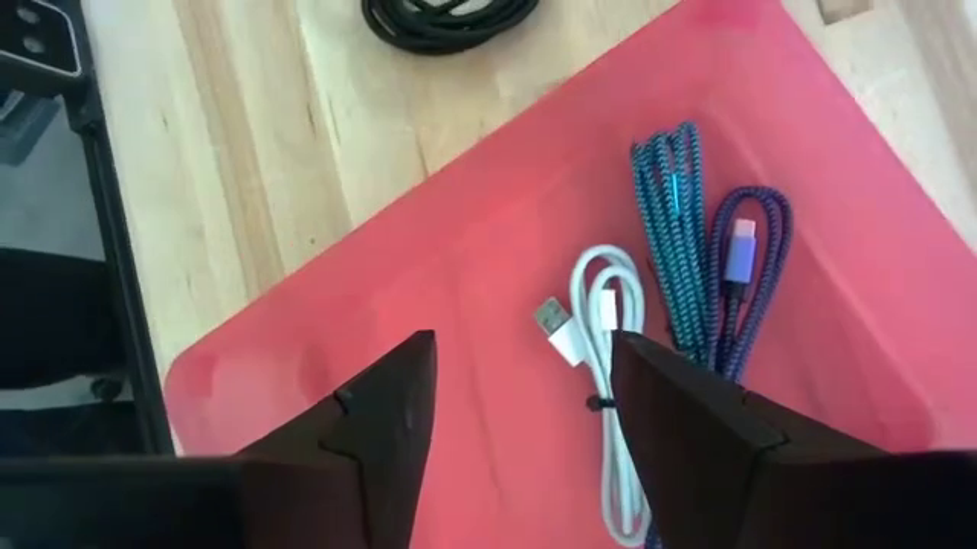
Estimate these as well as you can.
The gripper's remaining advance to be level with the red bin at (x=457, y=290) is 12.0 cm.
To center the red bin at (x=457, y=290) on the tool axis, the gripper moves 2.6 cm left and 3.5 cm down.
